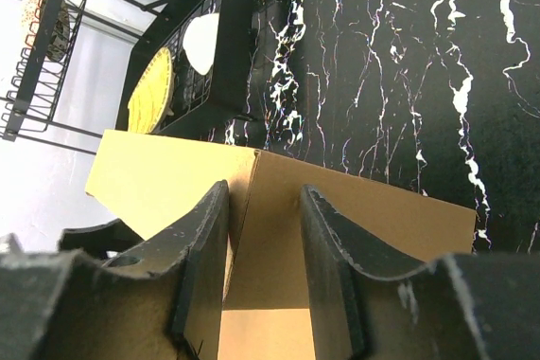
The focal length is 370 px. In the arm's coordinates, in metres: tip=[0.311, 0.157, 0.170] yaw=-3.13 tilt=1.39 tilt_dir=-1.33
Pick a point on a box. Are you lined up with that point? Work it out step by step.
Box: at (149, 179)
Where the gripper would land if lowered straight down: (266, 191)
Offset right in the picture ≈ -0.098 m
Offset up in the picture ≈ 0.027 m
Picture right, in the arm's axes = (cos(yaw), sin(yaw)) = (cos(-3.13), sin(-3.13)) = (-1.000, -0.012)
Picture up, in the arm's axes = (-sin(yaw), cos(yaw)) = (0.012, -1.000)
Move = offset right · picture right + offset up · picture up = -0.098 · (-1.000, -0.012) + 0.027 · (0.012, -1.000) = (0.098, -0.026) m
New position = tip + move = (0.311, 0.157) + (0.098, -0.026) = (0.409, 0.131) m
Length of the move = √(0.098² + (-0.026)²) = 0.101 m
Lined up (within 0.02 m)? 0.101 ≥ 0.02, so no
